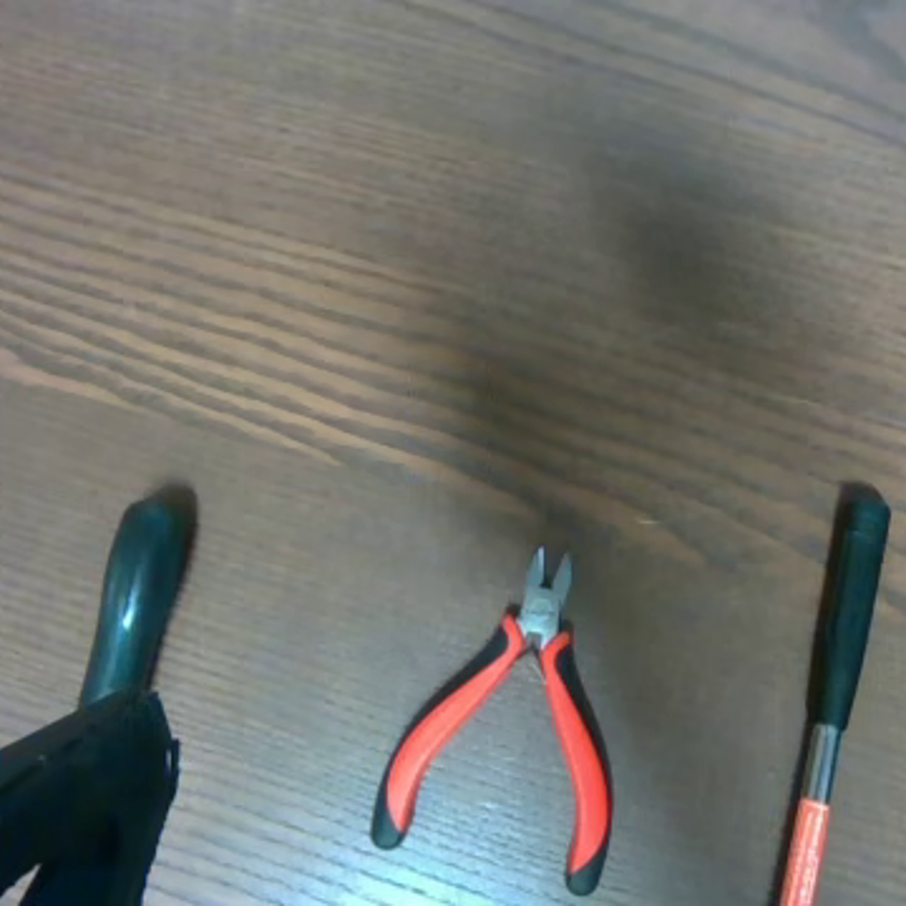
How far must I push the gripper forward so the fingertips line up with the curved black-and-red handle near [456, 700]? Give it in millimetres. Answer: About 135 mm
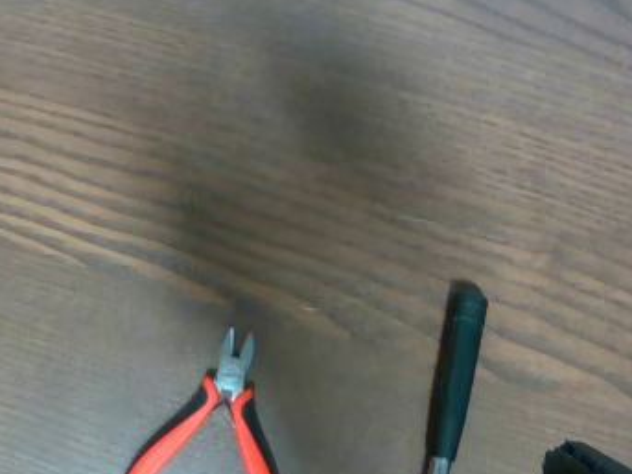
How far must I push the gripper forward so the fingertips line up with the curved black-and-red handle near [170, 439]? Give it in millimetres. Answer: About 134 mm
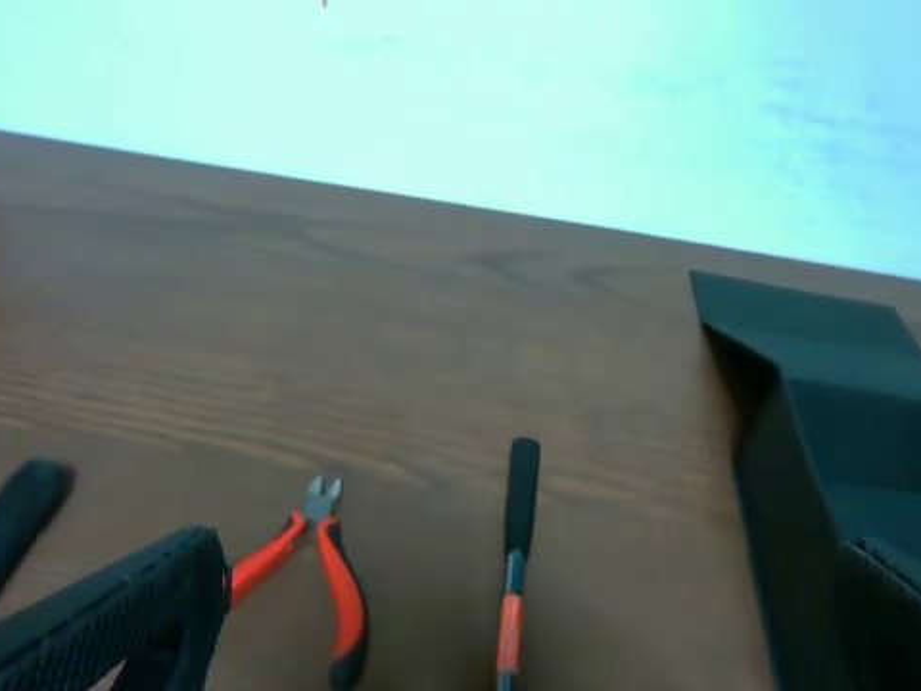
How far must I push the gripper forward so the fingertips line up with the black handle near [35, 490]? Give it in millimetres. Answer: About 160 mm
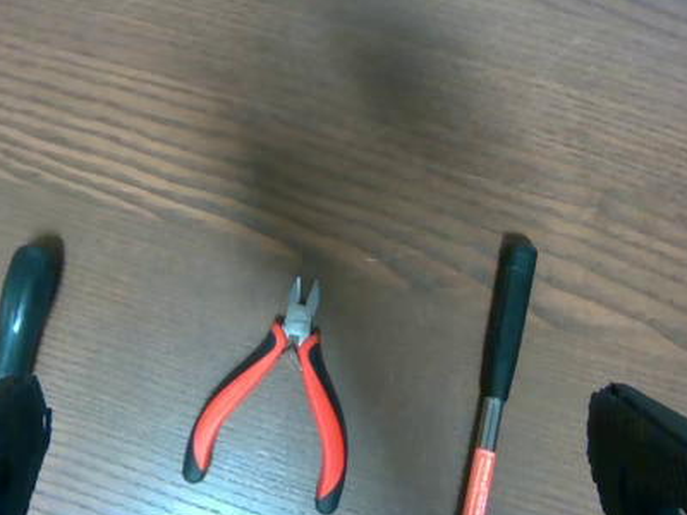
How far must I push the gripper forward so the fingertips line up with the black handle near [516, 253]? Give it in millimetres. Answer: About 183 mm
